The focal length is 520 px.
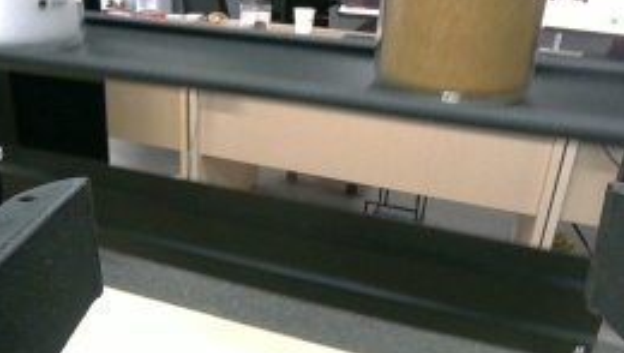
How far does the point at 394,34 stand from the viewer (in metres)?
0.17

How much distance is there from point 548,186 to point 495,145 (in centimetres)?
18.4

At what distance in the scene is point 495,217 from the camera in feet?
7.78

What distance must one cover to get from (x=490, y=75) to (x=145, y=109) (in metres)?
1.91

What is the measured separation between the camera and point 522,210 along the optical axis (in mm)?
1573

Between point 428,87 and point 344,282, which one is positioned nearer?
point 428,87

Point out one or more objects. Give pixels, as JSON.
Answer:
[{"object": "shelf", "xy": [241, 63]}]

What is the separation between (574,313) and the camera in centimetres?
24.9

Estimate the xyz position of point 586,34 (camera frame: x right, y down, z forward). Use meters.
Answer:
(0.938, -0.486, 1.800)

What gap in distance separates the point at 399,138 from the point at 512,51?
1.49 m

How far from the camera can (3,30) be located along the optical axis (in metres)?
0.21

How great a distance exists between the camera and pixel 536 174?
1518 millimetres

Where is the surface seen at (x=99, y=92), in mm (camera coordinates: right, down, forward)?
(-533, -211, 1283)

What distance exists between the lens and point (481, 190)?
159.1 cm

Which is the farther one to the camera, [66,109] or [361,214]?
[66,109]

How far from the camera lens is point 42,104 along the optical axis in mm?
1362

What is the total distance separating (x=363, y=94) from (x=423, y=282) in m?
0.14

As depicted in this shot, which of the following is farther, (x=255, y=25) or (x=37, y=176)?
(x=255, y=25)
